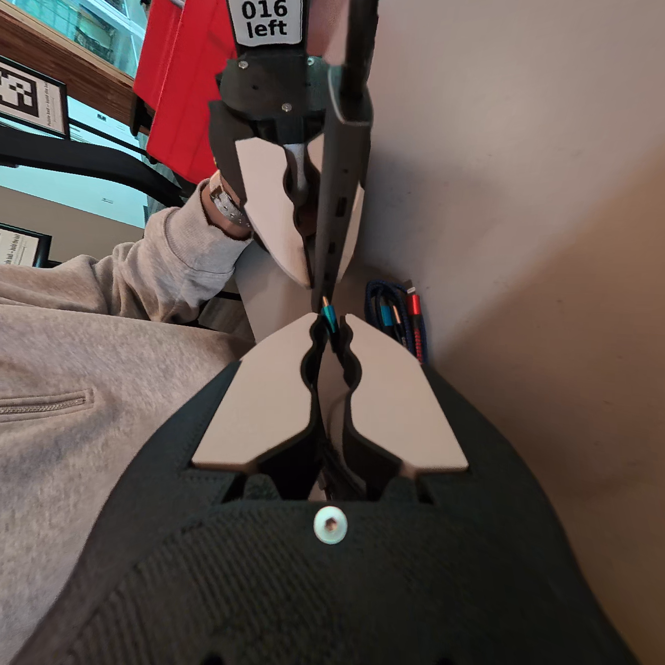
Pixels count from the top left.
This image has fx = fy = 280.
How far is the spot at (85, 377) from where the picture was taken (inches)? approximately 11.0 in
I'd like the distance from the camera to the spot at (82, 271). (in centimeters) approximately 34.0 cm
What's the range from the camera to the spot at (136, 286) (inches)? approximately 14.0 in
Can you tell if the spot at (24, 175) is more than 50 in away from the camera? yes
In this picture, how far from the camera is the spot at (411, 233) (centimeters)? approximately 19.4 cm
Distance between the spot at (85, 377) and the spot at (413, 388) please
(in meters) approximately 0.335 m
